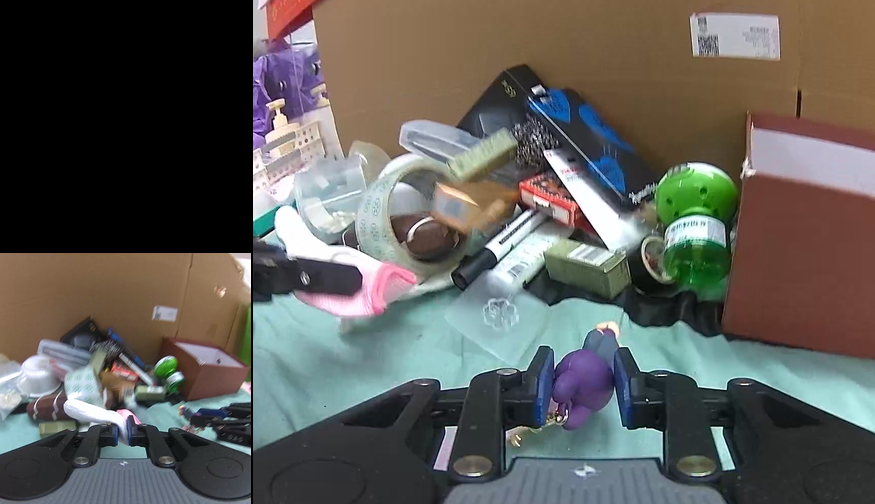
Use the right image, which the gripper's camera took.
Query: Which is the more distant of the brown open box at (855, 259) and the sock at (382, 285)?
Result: The sock
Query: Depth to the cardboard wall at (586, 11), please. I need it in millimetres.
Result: 312 millimetres
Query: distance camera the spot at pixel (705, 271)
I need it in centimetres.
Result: 23.9 centimetres
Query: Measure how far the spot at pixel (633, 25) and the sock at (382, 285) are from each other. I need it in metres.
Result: 0.299 metres
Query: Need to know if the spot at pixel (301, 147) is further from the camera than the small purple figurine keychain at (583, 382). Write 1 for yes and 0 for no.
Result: 1
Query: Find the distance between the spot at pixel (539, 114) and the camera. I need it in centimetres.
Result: 31.0 centimetres
